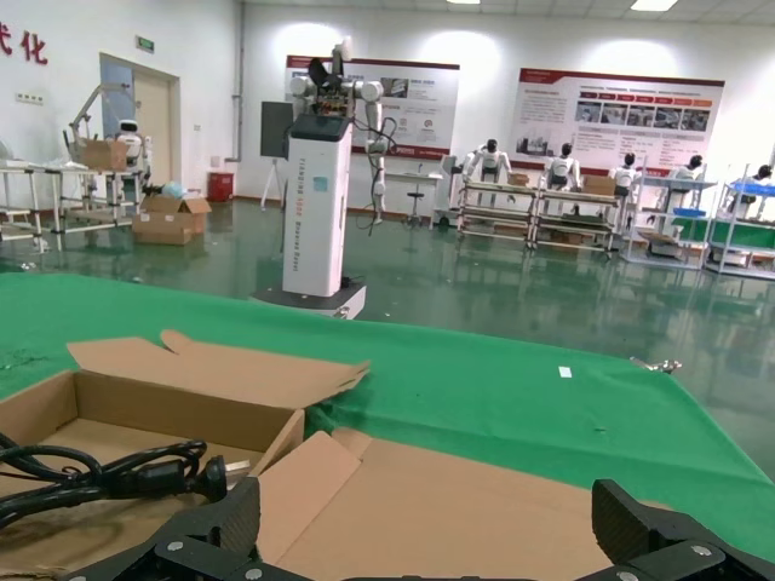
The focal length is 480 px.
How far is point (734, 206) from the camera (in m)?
5.165
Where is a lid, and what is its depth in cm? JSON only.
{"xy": [251, 375], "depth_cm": 57.8}
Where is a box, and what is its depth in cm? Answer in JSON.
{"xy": [167, 220], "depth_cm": 470.8}
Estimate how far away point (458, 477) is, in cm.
43.9
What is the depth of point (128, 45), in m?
5.359
